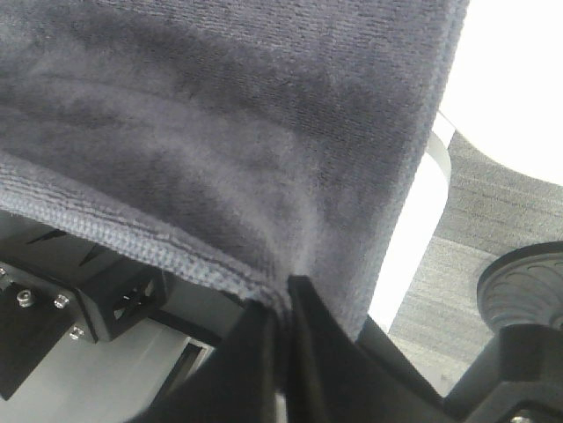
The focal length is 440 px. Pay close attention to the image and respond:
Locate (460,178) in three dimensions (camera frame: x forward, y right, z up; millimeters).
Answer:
(1128, 456, 46)

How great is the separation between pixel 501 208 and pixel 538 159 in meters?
1.102

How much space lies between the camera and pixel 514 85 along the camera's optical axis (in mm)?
133

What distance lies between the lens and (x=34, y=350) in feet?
0.807

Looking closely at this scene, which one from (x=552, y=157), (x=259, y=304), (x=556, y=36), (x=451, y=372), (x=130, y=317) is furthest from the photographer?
(x=451, y=372)

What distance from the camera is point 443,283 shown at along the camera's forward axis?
137.2cm

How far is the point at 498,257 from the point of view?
1.233 meters

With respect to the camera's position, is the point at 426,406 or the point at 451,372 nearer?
the point at 426,406

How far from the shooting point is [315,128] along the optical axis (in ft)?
0.559

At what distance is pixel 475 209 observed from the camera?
1.165 meters

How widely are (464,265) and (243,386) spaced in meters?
1.354

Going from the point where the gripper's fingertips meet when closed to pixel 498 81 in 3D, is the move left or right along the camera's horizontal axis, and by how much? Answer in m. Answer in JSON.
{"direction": "right", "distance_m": 0.065}

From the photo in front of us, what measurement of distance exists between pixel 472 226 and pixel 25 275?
1160 mm

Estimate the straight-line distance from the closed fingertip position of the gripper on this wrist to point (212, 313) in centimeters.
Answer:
24.2

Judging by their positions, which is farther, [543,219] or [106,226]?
[543,219]

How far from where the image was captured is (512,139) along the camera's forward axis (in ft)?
0.471

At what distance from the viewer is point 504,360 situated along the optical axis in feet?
0.595

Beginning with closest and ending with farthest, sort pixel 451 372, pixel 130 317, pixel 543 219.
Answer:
1. pixel 130 317
2. pixel 543 219
3. pixel 451 372

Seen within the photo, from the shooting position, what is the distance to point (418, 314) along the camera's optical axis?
4.950 feet

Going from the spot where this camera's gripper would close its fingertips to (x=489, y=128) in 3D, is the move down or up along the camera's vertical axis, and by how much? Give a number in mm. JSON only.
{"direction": "up", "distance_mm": 53}

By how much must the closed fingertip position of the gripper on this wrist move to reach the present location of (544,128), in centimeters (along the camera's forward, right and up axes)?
(1.7, 8.1, 5.2)

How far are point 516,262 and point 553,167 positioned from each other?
1189mm

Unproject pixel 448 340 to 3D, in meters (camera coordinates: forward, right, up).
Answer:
(1.533, 0.575, -0.497)

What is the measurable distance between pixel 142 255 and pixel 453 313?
1501 millimetres

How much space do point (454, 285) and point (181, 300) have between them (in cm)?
120.0

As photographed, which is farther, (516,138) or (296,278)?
(516,138)

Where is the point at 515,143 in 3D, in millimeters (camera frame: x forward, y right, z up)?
(144, 76, 17)
